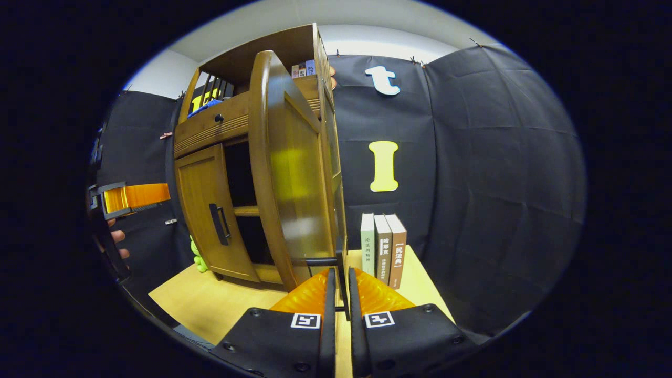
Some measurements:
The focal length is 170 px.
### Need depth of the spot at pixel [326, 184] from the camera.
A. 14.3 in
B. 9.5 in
A

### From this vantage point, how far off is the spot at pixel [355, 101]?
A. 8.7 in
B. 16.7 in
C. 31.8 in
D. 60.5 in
C

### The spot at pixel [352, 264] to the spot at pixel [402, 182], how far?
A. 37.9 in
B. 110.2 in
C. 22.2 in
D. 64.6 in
C

